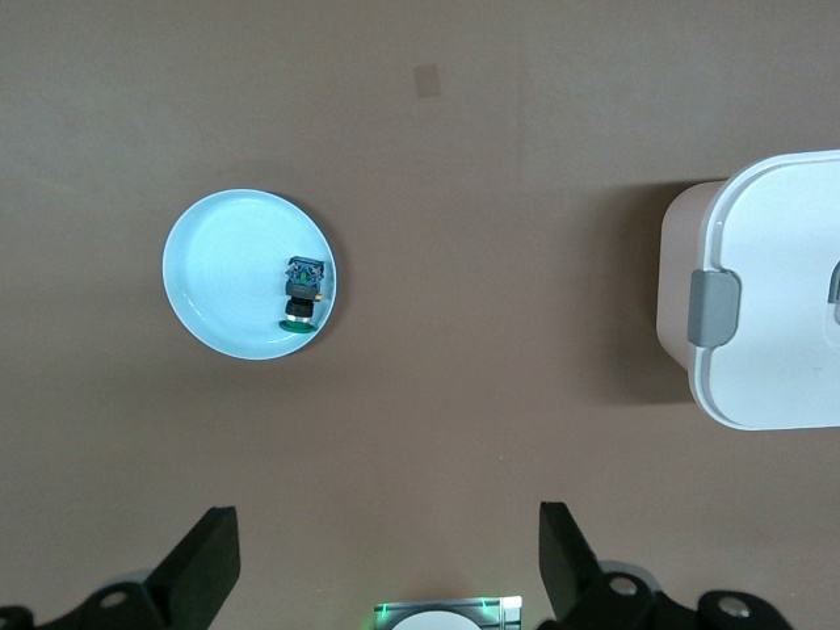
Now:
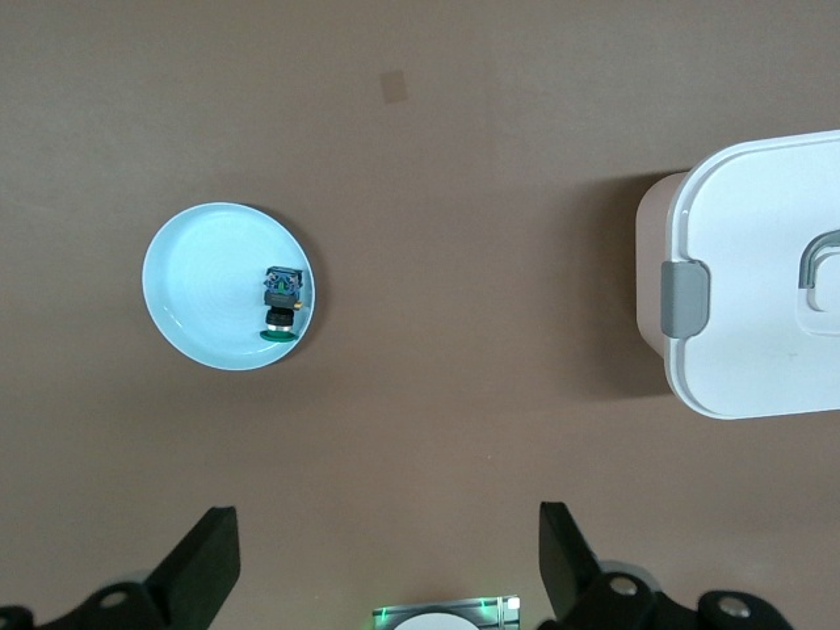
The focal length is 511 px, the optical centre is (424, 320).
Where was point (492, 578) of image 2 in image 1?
[495, 578]
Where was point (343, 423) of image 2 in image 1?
[356, 417]
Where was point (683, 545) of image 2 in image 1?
[687, 552]
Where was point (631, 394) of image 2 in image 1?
[646, 400]
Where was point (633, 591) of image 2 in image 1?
on the gripper
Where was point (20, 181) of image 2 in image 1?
[43, 158]
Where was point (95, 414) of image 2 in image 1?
[106, 397]
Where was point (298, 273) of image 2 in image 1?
[320, 264]
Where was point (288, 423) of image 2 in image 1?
[301, 414]
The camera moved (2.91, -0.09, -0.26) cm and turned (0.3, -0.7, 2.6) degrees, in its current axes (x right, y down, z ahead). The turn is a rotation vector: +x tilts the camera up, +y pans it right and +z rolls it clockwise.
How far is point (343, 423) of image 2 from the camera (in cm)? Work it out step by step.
Same point in image 1: (356, 417)
Lens distortion: small
Corrected for the turn = (356, 417) rotated by (-0.3, 0.7, -2.6) degrees = (367, 422)
Parallax in x = 367 − 343 = 24 px
Pixels from centre = 367 − 424 = -57 px
Depth = (focal length × move right − pixels from centre × move ahead) ÷ parallax = (511 × 2.91 − (-57) × (-0.26)) ÷ 24 = (1487.01 − 14.82) ÷ 24 = 1472.19 ÷ 24 = 61.3 cm
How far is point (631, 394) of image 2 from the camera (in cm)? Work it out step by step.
Same point in image 1: (646, 400)
Lens distortion: small
Corrected for the turn = (646, 400) rotated by (-0.3, 0.7, -2.6) degrees = (657, 393)
Parallax in x = 657 − 631 = 26 px
Pixels from centre = 657 − 424 = 233 px
Depth = (focal length × move right − pixels from centre × move ahead) ÷ parallax = (511 × 2.91 − 233 × (-0.26)) ÷ 26 = (1487.01 − (-60.58)) ÷ 26 = 1547.59 ÷ 26 = 59.5 cm
